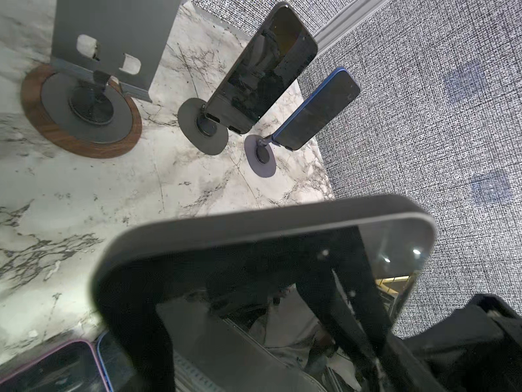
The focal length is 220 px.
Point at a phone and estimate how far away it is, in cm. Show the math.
Position in the image: (279, 52)
Opposite edges: (240, 55), (286, 88)
Size in the image = √((286 − 240)² + (88 − 55)²) = 57 px
Actual size ≈ 7.0 cm
Distance = focal length × actual size ÷ size in the image = 220 × 7.0 ÷ 57 = 27.0 cm
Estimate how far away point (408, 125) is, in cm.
57.4
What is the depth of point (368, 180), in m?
0.656
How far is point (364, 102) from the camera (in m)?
0.624
